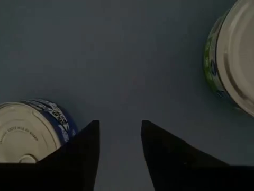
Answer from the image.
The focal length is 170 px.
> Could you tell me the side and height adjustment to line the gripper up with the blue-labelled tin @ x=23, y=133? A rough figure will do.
Left 7 cm, then down 2 cm
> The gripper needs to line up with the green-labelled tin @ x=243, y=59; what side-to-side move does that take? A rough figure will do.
Right 6 cm
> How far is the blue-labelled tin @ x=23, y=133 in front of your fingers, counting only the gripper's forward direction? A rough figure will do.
2 cm
